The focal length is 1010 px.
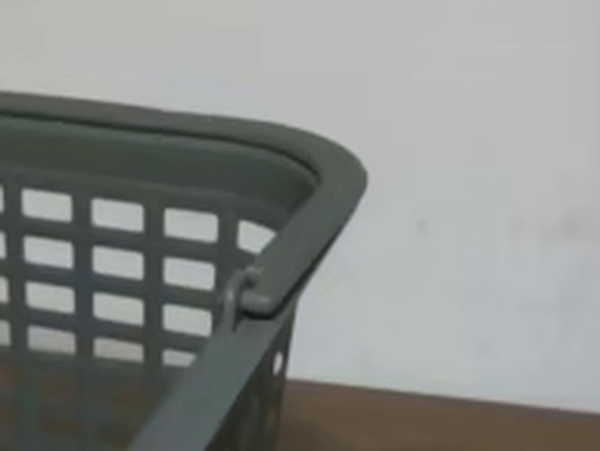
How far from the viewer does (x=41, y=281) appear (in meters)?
0.467

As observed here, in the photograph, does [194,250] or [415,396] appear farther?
[415,396]

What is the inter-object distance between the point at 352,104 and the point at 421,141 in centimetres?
5.4

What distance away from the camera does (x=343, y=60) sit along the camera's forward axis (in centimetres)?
70.1

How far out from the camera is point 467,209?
723mm

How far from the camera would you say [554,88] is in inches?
26.97

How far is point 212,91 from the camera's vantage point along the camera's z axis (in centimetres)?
72.3

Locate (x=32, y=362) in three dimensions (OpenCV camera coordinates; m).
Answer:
(-0.132, 0.068, 0.490)

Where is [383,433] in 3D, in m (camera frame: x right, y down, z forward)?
(0.060, 0.151, 0.722)

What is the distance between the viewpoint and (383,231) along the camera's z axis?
0.739m

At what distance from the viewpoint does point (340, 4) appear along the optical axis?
2.262 ft

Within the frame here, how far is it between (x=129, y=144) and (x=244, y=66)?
0.291 m

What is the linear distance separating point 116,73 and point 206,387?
51.0 cm

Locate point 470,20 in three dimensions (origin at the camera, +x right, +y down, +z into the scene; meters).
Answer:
(0.111, -0.132, 0.679)

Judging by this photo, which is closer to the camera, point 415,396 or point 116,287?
point 116,287

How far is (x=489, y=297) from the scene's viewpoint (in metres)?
0.742

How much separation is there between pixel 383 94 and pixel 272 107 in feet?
0.257

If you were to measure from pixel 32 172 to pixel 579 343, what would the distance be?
452mm

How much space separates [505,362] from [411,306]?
83mm

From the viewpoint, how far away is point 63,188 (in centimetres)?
44.8
